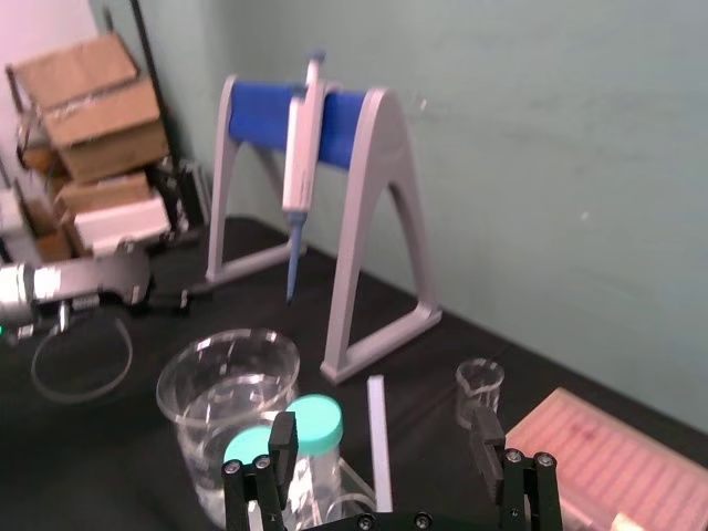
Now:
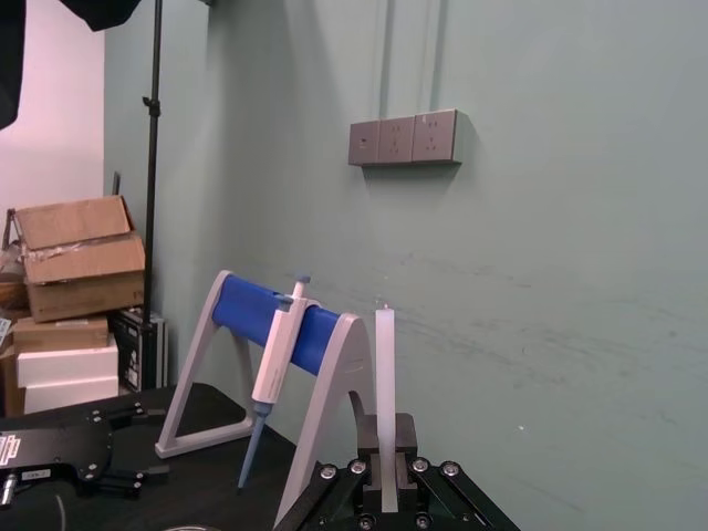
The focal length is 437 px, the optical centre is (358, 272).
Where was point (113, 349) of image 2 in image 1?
[158, 201]
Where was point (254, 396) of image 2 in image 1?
[285, 204]
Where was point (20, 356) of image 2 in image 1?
[77, 218]
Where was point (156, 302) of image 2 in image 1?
[186, 149]
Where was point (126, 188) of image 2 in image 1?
[119, 24]
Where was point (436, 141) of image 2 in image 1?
out of view
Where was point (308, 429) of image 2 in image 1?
[347, 229]
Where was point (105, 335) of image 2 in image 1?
[147, 189]
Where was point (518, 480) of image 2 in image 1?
[578, 270]
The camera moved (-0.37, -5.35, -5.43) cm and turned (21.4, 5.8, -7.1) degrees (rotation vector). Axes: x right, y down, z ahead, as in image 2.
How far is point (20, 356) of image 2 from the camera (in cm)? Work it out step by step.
Same point in image 1: (77, 218)
Lens distortion: small
Without the rotation = (77, 218) rotated by (-21.4, -5.8, 7.1) degrees = (6, 345)
Shift in x = 6 − 20 = -14 px
Pixels from centre = 6 − 358 = -352 px
Depth = (focal length × move right − pixels from centre × move ahead) ÷ shift = (437 × (-0.37) − (-352) × (-5.43)) ÷ (-14) = (-161.69 − 1911.36) ÷ (-14) = -2073.05 ÷ (-14) = 148.1 cm
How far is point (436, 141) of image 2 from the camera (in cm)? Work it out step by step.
Same point in image 1: out of view, so can't triangulate
Estimated depth ≈ 75.8 cm
